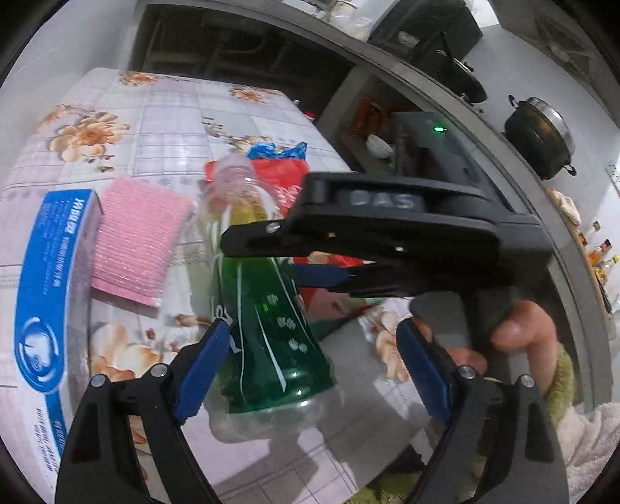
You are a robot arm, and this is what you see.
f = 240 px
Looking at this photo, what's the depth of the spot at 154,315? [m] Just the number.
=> 0.14
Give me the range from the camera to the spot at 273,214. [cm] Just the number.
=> 16
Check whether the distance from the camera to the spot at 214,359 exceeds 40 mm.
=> yes
